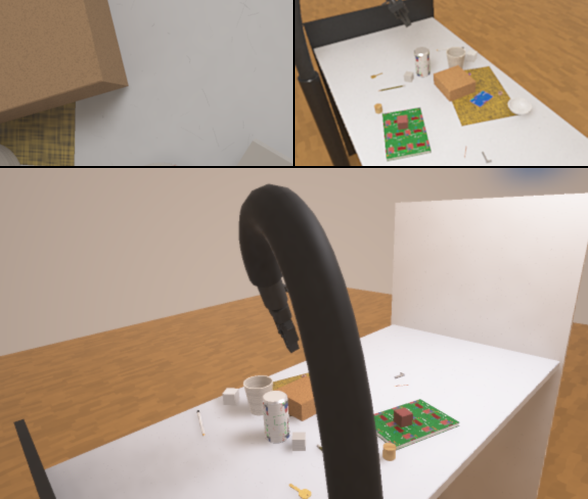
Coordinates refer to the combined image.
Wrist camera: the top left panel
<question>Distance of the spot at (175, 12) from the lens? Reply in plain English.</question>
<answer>It's 0.357 metres away.</answer>
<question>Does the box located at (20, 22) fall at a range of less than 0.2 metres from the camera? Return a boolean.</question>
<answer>False</answer>
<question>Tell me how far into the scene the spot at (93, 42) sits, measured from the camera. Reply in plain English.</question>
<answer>About 0.312 metres.</answer>
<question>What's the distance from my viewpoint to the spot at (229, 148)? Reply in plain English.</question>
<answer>I'd estimate 0.340 metres.</answer>
